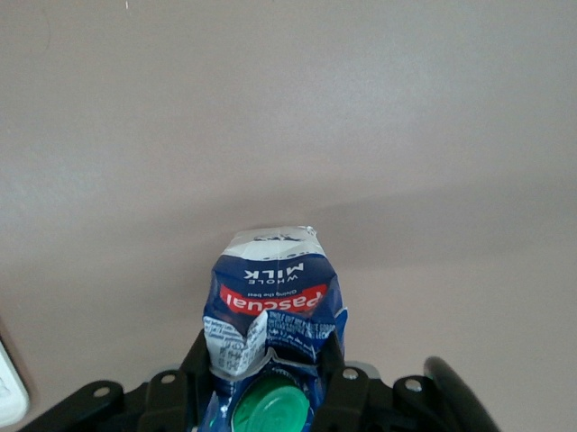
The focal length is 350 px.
the surface at column 355, row 208 distance to camera ... 40.4 centimeters
the surface at column 458, row 161 range from camera ... 38.7 centimeters
the surface at column 403, row 383 camera depth ... 10.8 centimeters
